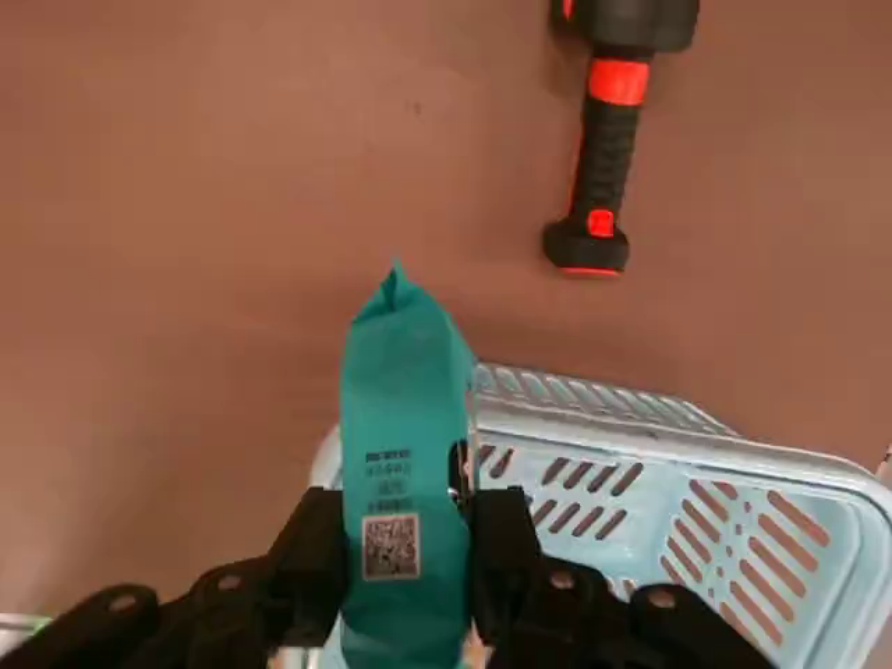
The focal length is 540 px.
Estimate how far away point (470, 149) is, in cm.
38.2
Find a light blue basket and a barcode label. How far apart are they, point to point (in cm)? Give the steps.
Light blue basket: at (648, 494), depth ≈ 47.2 cm
Barcode label: at (392, 551), depth ≈ 11.3 cm
Difference across the image ≈ 20.8 cm
Depth difference = 47.2 - 11.3 = 35.9 cm
Total distance = √(difference across the image² + depth difference²) = √(20.8² + 35.9²) = 41.5 cm
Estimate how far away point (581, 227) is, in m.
0.339
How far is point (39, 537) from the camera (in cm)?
45.1
